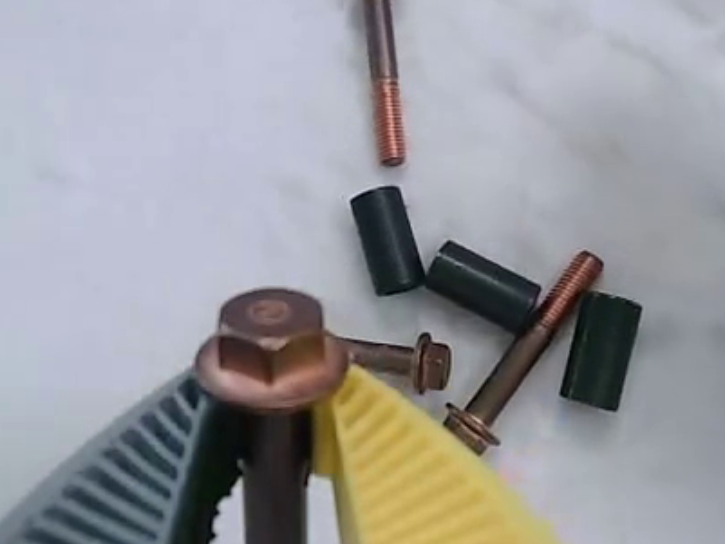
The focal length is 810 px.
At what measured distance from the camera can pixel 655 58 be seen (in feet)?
0.908

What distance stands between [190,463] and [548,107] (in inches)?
8.55

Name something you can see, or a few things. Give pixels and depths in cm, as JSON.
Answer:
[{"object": "copper bolt", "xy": [268, 353], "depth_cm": 11.1}]

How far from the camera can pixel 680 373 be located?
264 millimetres

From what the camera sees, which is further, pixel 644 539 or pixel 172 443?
pixel 644 539

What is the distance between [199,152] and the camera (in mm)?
324

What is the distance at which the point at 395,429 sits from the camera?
0.111 m

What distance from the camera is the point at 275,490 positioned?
12.2 cm

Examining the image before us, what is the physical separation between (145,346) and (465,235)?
13.3 centimetres

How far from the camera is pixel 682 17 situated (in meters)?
0.276

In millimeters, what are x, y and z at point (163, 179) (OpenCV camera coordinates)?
(-81, -37, 327)

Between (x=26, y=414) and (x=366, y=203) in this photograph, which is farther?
(x=26, y=414)

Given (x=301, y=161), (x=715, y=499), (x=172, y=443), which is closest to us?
(x=172, y=443)

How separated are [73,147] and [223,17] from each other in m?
0.086

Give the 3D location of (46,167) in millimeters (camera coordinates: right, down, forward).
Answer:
(-137, -45, 346)

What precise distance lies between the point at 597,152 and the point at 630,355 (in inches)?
2.70

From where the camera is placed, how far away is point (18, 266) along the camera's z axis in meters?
0.343

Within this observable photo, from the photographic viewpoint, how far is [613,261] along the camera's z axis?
0.273 metres
